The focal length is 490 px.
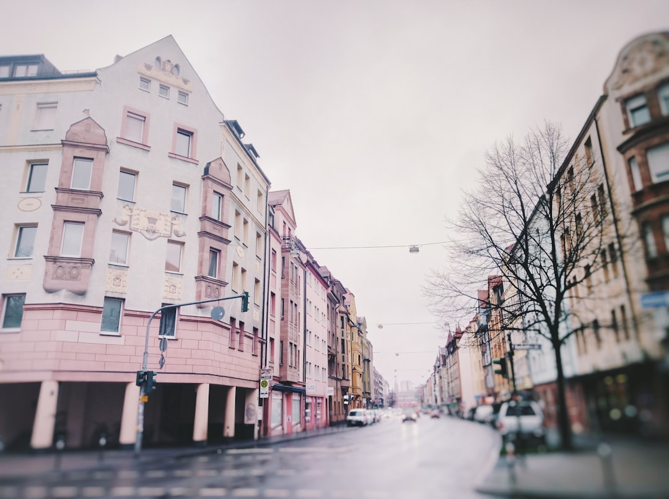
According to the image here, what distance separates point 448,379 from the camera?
1888 cm

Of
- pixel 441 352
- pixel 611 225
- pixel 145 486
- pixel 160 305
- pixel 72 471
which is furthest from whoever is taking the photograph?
pixel 160 305

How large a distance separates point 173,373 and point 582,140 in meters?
22.3

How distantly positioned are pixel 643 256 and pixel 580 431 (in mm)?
3584

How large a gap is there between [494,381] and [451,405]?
342 cm

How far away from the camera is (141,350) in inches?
1001

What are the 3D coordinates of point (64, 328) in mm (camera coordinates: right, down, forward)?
(-12577, 3682, 23047)

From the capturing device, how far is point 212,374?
27625 millimetres

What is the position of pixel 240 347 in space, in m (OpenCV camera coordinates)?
(-6.23, 6.48, 32.84)

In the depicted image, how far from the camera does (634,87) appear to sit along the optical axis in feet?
32.4

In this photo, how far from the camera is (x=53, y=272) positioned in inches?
934

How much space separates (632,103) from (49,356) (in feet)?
76.6

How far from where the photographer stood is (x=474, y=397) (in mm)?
12961

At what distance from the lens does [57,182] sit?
2506 centimetres

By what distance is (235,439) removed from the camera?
108 feet

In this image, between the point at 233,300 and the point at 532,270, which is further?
the point at 233,300

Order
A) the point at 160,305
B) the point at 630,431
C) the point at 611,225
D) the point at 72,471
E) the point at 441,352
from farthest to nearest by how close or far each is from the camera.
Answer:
1. the point at 160,305
2. the point at 441,352
3. the point at 72,471
4. the point at 611,225
5. the point at 630,431

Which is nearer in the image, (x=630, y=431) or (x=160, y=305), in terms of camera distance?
(x=630, y=431)

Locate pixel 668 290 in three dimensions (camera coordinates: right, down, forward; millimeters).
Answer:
(5857, 711, 8664)

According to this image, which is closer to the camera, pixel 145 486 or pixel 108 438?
pixel 145 486

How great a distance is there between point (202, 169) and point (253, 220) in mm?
7559

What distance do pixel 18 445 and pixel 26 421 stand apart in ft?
5.08

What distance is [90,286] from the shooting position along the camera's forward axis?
2455 centimetres
